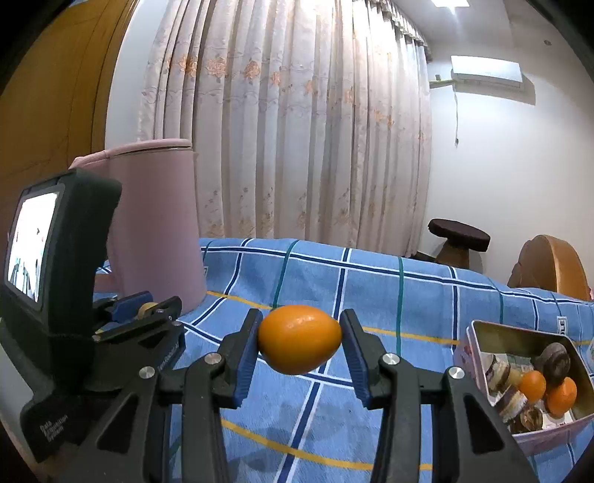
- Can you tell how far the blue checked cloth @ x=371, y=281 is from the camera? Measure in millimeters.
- 275 millimeters from the camera.
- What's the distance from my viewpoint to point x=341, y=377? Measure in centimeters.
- 18.9 centimeters, roughly.
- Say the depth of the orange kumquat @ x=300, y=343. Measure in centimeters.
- Around 9.6 centimeters.
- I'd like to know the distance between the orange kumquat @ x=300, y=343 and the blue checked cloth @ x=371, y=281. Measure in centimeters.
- Looks like 20.1 centimeters.
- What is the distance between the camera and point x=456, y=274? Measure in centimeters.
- I'd say 25.7 centimeters.
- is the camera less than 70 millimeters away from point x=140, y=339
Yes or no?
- No
